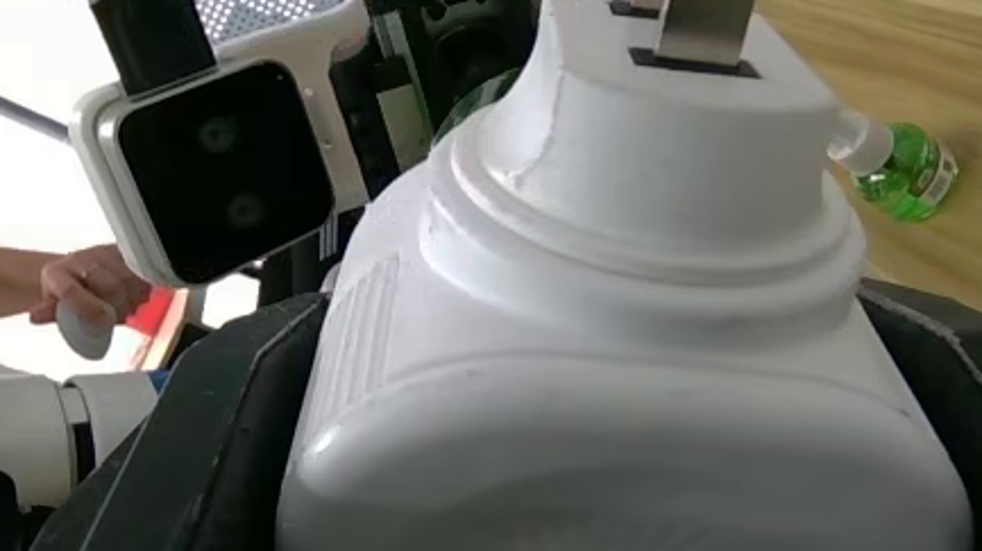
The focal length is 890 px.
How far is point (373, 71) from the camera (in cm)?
19.1
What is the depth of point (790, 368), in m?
0.067
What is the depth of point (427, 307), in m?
0.071
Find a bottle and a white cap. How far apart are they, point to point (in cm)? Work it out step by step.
Bottle: pixel (903, 168), depth ≈ 44.8 cm
White cap: pixel (858, 146), depth ≈ 44.5 cm
Difference in the image plane ≈ 2.7 cm
Depth difference = 44.8 − 44.5 = 0.3 cm
Straight-line distance = √(difference in the image plane² + depth difference²) = √(2.7² + 0.3²) = 2.7 cm
